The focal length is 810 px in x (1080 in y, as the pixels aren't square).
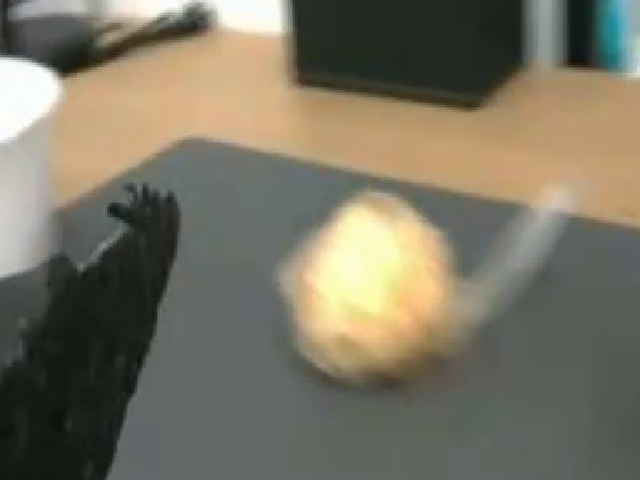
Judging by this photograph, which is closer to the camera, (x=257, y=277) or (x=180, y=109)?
(x=257, y=277)

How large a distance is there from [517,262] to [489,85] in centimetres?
24.4

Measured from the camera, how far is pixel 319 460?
1.225 ft

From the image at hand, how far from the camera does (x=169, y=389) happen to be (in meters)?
0.434

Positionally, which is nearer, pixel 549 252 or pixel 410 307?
pixel 410 307

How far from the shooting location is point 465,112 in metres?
0.678

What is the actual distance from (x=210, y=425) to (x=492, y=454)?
0.137 metres

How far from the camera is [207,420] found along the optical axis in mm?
409

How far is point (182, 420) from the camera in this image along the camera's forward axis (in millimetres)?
413

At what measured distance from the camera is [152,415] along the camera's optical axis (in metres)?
0.419

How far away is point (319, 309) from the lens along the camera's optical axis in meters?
0.395

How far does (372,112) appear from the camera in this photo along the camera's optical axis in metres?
0.707

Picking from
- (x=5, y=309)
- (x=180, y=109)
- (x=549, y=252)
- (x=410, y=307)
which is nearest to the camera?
(x=5, y=309)

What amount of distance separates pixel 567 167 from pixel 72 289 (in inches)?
20.30

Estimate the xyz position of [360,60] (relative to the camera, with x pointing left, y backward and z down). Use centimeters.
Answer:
(-3.9, -73.6, -12.3)

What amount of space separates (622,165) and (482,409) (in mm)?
248

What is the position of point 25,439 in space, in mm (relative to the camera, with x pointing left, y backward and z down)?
(30, -90, 15)

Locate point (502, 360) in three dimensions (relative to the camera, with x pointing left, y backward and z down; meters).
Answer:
(-0.093, -0.405, 0.045)

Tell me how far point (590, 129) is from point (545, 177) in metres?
0.086

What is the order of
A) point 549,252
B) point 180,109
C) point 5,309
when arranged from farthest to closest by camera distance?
point 180,109, point 549,252, point 5,309

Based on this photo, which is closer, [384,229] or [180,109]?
[384,229]

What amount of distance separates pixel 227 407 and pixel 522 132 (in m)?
0.323

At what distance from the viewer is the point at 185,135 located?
0.723m
